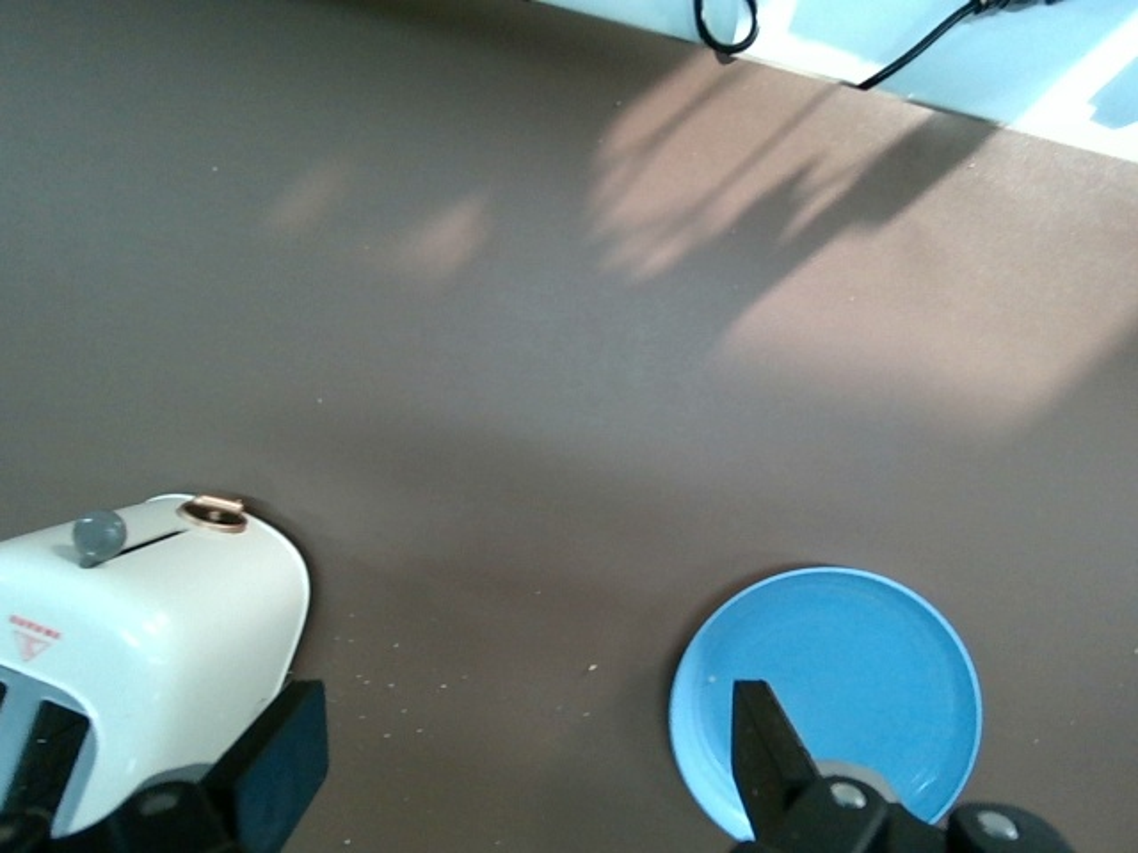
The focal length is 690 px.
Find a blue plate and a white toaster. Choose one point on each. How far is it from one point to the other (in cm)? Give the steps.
Blue plate: at (866, 667), depth ~ 45.5 cm
White toaster: at (152, 613), depth ~ 31.8 cm
Gap across the image ~ 39.7 cm
Depth gap = 45.5 - 31.8 = 13.7 cm
Distance = sqrt(gap across the image**2 + depth gap**2) = sqrt(39.7**2 + 13.7**2) = 42.0 cm
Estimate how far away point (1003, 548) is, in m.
0.457
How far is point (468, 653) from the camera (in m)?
0.470
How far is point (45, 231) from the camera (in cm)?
46.2
